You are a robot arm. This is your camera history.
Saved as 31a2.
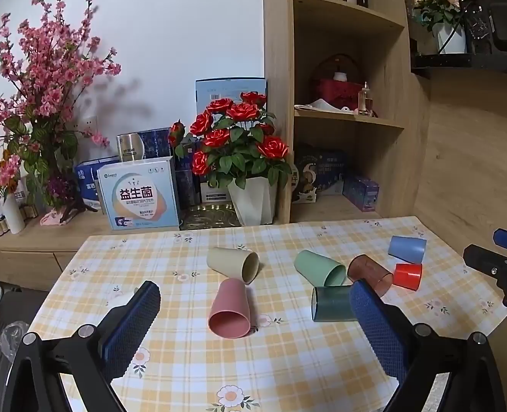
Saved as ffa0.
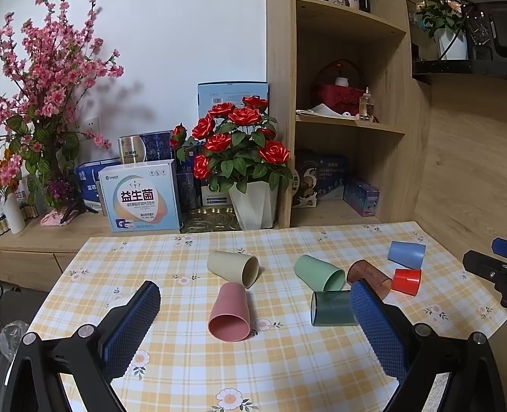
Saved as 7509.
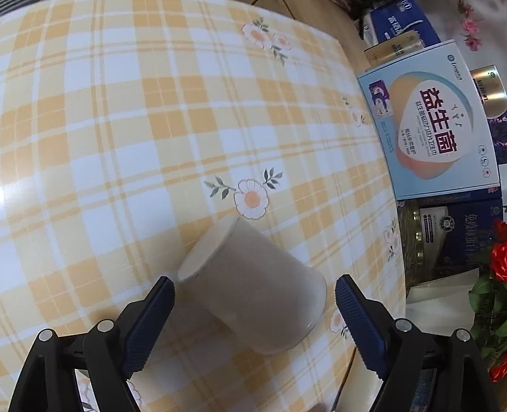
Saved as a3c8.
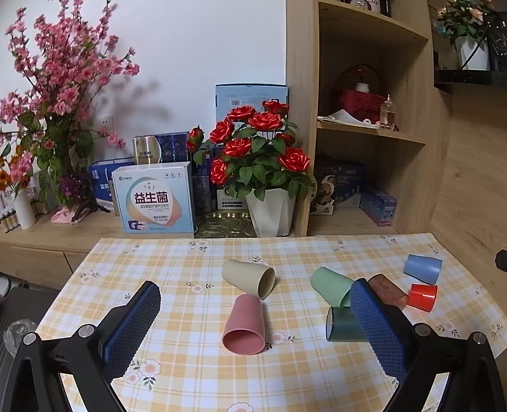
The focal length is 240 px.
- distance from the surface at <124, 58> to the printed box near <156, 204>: 22.8 inches
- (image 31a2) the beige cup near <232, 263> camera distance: 18.8 inches
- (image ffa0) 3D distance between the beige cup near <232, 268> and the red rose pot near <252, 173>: 10.4 inches
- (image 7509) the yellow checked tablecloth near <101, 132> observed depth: 4.5 inches
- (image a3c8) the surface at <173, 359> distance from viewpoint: 13.0 inches
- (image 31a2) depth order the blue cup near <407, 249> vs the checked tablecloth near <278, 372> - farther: the blue cup
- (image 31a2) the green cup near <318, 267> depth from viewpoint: 18.1 inches
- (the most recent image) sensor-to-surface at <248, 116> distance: 22.9 inches
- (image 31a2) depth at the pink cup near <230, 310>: 13.6 inches
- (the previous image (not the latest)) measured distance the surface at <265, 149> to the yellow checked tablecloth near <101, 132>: 4.9 inches
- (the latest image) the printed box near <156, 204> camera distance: 29.2 inches
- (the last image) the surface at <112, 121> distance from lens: 34.7 inches
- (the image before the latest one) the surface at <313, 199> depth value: 8.5 inches
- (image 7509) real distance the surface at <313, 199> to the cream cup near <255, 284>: 5.5 inches
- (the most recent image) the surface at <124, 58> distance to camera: 26.0 inches
